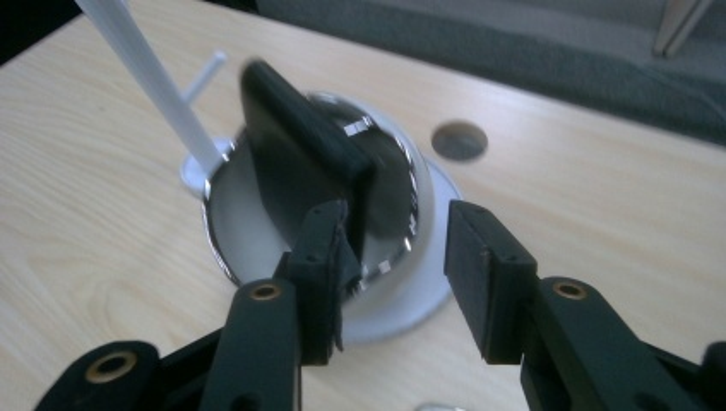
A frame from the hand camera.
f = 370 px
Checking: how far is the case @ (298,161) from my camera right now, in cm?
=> ~17.6 cm
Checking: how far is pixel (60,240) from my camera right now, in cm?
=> ~31.4 cm
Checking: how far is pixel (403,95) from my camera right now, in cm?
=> ~36.4 cm
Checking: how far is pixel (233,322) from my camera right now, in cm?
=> ~6.1 cm
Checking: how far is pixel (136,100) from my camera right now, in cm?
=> ~39.9 cm
